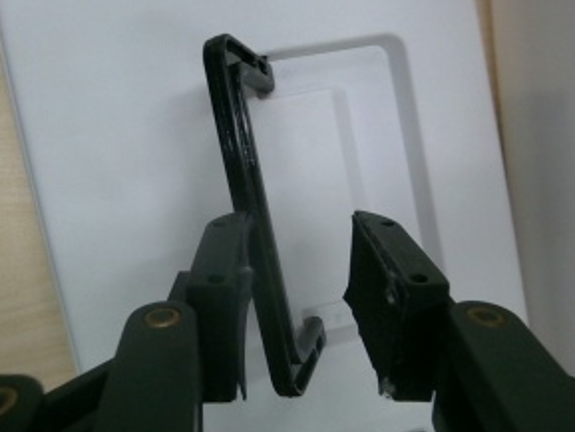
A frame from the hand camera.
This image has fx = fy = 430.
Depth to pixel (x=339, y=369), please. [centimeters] Roughly 17.2 centimetres.
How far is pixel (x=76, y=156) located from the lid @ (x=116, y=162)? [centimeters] Somewhere around 1.5 centimetres.
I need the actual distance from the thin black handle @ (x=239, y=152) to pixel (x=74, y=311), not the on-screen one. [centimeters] 9.9 centimetres
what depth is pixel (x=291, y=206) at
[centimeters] Looks like 17.3 centimetres.
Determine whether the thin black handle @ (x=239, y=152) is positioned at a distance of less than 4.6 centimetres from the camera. No
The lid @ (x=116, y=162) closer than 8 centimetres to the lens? No
